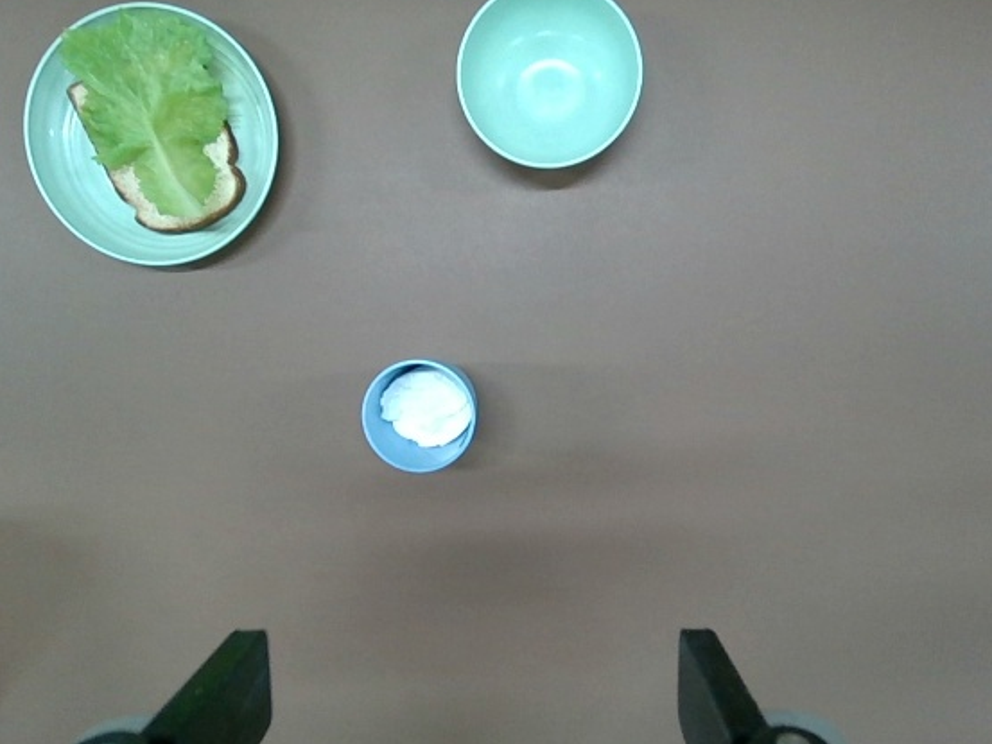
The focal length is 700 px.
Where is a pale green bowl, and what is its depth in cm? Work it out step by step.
Pixel: (551, 69)
Endpoints: (456, 73), (643, 73)
Size in pixels = 643 - 456 = 187 px
Physical size ≈ 13.7 cm
Distance = focal length × physical size / size in pixels = 700 × 13.7 / 187 = 51.3 cm
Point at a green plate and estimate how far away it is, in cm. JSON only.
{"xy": [47, 178], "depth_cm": 54.7}
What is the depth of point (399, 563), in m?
0.60
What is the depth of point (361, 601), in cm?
60.5
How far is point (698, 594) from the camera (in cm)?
59.9
